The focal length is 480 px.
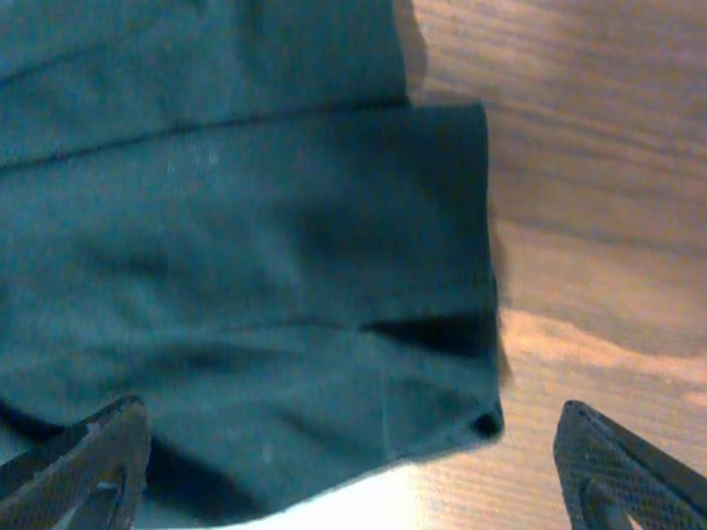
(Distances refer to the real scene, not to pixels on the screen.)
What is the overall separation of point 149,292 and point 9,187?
6.0 cm

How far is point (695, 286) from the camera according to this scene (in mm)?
173

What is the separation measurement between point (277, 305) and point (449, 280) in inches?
2.44

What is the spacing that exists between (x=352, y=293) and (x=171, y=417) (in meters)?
0.080

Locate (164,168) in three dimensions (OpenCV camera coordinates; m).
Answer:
(-0.065, -0.033, 0.163)

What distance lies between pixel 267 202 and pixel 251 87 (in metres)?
0.039

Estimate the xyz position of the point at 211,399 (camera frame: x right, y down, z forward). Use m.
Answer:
(-0.052, 0.049, 0.174)

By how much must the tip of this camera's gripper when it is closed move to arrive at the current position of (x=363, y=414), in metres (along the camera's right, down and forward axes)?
(0.004, 0.020, 0.080)

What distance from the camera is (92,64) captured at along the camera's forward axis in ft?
0.528

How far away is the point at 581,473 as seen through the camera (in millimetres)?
86

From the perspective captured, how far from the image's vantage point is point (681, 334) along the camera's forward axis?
175mm

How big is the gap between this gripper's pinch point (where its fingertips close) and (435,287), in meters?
0.086

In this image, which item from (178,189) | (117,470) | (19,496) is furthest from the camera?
(178,189)

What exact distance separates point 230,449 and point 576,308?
137mm

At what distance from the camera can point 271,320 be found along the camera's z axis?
0.171m

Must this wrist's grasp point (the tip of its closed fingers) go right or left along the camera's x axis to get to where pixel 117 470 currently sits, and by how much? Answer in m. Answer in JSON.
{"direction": "left", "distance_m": 0.041}

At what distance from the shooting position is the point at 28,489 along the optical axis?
61 millimetres

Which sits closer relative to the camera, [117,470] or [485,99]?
[117,470]

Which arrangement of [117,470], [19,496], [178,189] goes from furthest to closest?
[178,189] > [117,470] > [19,496]

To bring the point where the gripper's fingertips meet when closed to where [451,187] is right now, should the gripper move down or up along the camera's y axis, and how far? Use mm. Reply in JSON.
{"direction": "up", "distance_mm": 61}

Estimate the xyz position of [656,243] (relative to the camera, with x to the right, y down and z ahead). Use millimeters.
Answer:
(109, -8, 171)

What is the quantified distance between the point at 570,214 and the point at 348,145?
8.2 centimetres

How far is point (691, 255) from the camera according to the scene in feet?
0.562

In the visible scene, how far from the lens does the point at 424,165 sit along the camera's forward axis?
16.5cm

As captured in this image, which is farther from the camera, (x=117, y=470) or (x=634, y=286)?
(x=634, y=286)

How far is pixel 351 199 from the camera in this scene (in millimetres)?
167

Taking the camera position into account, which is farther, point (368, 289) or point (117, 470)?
point (368, 289)
